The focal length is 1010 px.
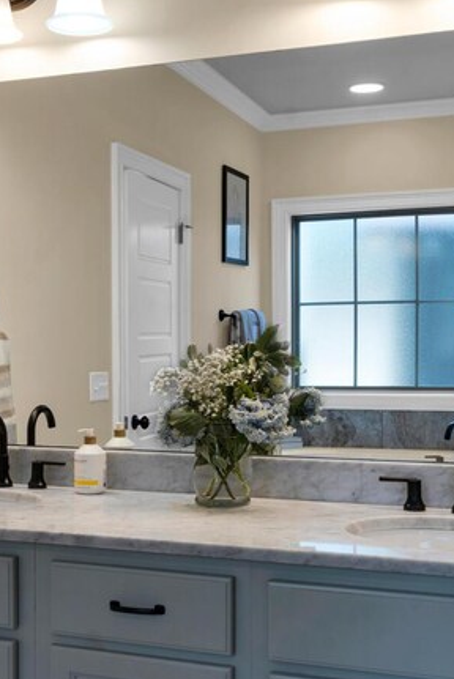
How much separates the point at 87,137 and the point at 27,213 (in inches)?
10.8

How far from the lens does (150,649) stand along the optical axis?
6.71ft

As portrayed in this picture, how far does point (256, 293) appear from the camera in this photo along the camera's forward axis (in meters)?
2.56

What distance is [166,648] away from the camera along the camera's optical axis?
2.03 metres

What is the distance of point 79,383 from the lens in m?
2.72

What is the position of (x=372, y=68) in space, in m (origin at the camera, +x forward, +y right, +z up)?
(2.49, 0.35, 0.66)

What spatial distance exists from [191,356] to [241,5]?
0.91 m

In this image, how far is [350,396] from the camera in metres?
2.51

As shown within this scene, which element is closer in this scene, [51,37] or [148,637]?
[148,637]

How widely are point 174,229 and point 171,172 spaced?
0.15 meters

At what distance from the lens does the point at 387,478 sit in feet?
7.98

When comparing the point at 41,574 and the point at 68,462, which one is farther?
the point at 68,462

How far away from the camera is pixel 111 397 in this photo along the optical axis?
106 inches

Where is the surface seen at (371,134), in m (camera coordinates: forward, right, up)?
(2.51, 0.35, 0.51)

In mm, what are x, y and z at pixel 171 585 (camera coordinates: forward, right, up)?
(2023, -114, -495)

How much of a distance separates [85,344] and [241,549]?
0.95 m

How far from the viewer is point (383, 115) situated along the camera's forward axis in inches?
97.9

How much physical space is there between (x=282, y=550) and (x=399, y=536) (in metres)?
0.36

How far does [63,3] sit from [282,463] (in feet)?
4.26

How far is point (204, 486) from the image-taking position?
8.09 feet

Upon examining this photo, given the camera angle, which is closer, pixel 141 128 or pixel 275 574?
pixel 275 574
